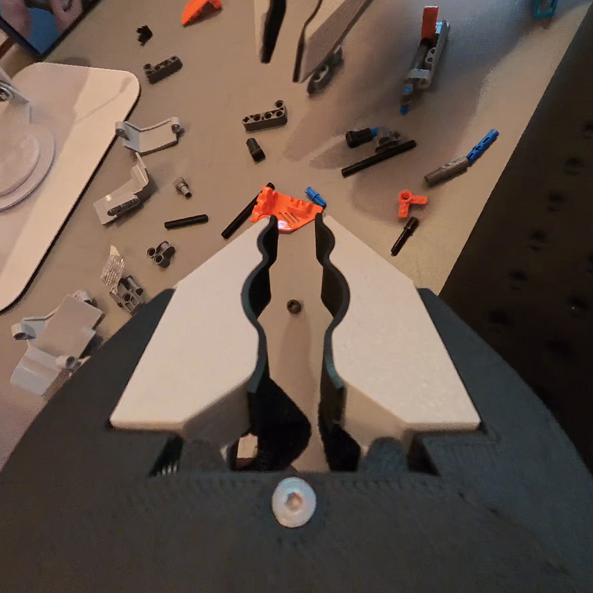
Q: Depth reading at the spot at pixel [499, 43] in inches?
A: Approx. 8.2 in
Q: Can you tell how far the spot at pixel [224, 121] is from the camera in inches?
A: Approx. 9.9 in
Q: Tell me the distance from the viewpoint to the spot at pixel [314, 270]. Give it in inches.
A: Approx. 8.1 in
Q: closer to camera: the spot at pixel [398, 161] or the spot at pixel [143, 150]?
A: The spot at pixel [398, 161]
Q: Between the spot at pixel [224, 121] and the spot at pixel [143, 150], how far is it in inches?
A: Approx. 2.6 in
